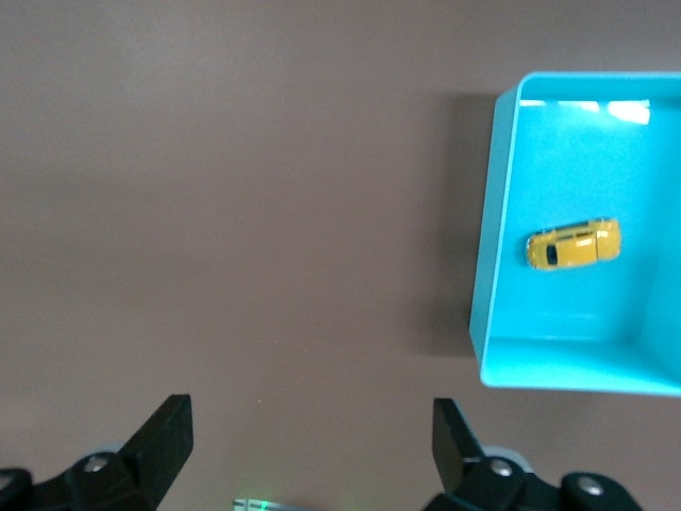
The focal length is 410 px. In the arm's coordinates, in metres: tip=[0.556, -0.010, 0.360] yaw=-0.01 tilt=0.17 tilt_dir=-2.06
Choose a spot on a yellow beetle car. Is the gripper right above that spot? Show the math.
Yellow beetle car: at (590, 242)
Where the gripper would land: (354, 228)
Gap right in the picture: about 0.269 m
Gap up in the picture: about -0.007 m
Picture right, in the arm's axes = (cos(yaw), sin(yaw)) = (cos(-0.01), sin(-0.01)) = (1.000, -0.010)
Picture up, in the arm's axes = (-sin(yaw), cos(yaw)) = (0.010, 1.000)
Move = gap right * picture right + gap up * picture up = 0.269 * (1.000, -0.010) + (-0.007) * (0.010, 1.000) = (0.269, -0.010) m
Target = tip + move = (0.556, -0.010) + (0.269, -0.010) = (0.825, -0.020) m
Length of the move = sqrt(0.269^2 + (-0.010)^2) = 0.269 m
Lined up (within 0.02 m)? 0.269 >= 0.02, so no
